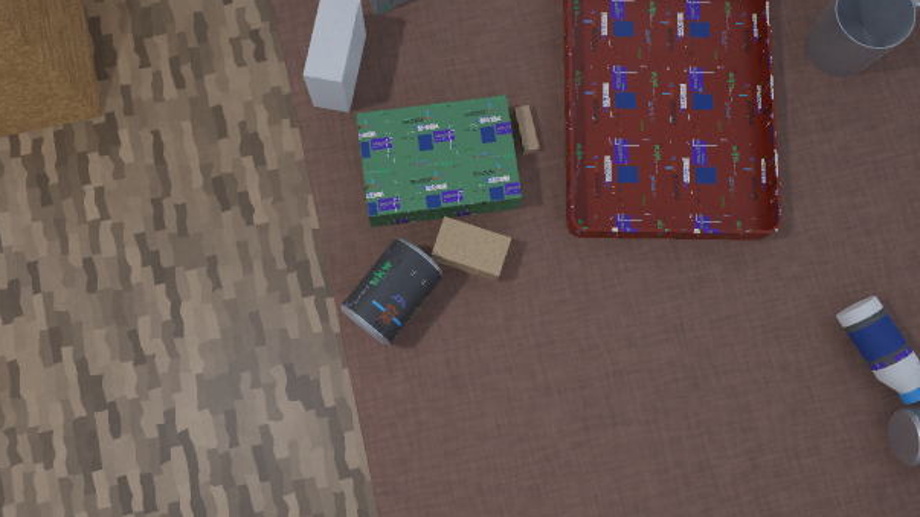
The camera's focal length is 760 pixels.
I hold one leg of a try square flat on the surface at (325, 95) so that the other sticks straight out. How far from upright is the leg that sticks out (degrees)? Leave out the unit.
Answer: 90
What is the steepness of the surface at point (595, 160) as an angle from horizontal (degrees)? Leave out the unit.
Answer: 0
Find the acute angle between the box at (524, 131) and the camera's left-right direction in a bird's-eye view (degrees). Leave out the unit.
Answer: 78
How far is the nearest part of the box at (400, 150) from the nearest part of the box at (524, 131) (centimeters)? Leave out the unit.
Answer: 1.3
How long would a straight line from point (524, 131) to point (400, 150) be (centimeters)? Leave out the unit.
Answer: 16.3
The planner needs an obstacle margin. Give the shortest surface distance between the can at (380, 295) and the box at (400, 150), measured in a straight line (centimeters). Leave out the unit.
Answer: 3.0
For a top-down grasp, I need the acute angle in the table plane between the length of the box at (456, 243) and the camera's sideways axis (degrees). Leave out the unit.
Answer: 18
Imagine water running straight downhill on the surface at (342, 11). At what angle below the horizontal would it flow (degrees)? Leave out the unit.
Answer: 0
